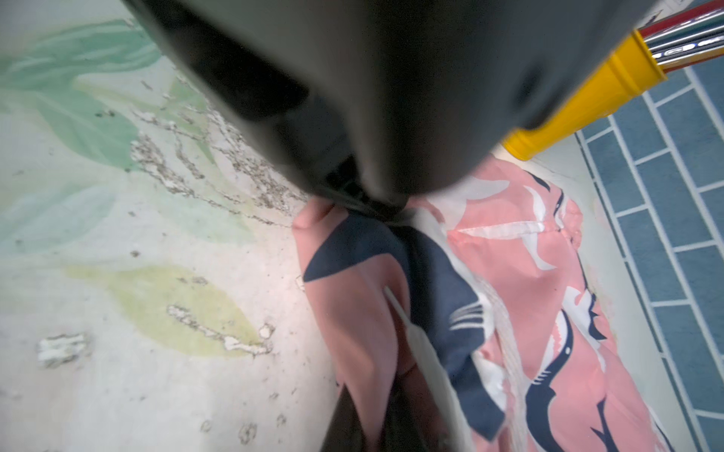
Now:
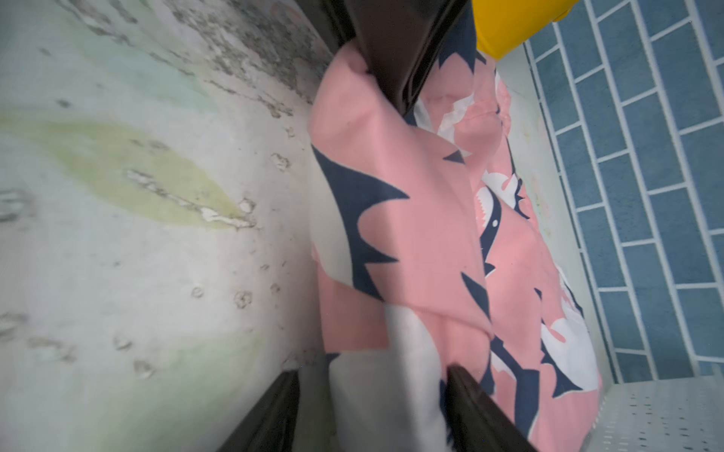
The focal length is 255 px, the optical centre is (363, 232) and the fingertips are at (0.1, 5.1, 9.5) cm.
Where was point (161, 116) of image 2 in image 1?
[207, 254]
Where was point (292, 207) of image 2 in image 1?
[309, 329]
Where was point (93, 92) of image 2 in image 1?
[159, 241]
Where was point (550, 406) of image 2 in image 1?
out of view
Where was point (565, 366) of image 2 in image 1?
out of view
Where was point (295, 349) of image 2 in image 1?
out of view
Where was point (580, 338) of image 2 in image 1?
out of view
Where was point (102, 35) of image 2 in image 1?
[175, 193]
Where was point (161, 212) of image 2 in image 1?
[190, 344]
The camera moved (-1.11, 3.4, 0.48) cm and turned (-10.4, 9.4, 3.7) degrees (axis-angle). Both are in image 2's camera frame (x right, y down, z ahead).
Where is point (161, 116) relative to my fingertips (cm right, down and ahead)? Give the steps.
In image 1: (207, 254)
Lens distortion: small, but non-square pixels can throw off triangulation
Depth ≈ 9.2 cm
Right of the camera ≈ -7.4 cm
Down from the camera ≈ -3.9 cm
From the fingertips = (right, down, depth) − fingertips = (-7.4, -3.9, 9.2) − (0.1, 5.1, 9.5) = (-7.5, -9.0, -0.3) cm
Between the fingers? no
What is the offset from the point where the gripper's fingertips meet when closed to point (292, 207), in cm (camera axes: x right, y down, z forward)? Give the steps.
In image 1: (309, 329)
Lens distortion: small, but non-square pixels can throw off triangulation
Depth ≈ 11.7 cm
Right of the camera = (x − centre x) × depth ÷ focal length = (292 − 363) × 11.7 ÷ 255 = -3.3 cm
Down from the camera = (y − centre y) × depth ÷ focal length = (207 − 232) × 11.7 ÷ 255 = -1.1 cm
From the fingertips = (right, down, depth) − fingertips = (-3.3, -1.1, 11.7) − (0.1, 5.1, 9.5) = (-3.4, -6.2, 2.2) cm
Between the fingers? no
